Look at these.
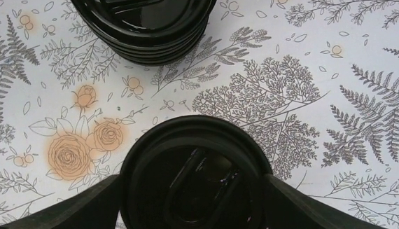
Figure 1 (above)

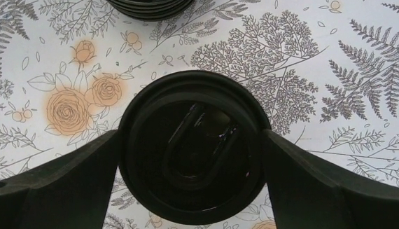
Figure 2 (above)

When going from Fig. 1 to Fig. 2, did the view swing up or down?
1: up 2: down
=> 2
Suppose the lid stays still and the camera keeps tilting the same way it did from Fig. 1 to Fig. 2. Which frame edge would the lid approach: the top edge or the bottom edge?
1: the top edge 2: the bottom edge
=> 1
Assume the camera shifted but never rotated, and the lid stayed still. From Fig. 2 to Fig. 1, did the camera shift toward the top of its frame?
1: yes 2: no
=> 1
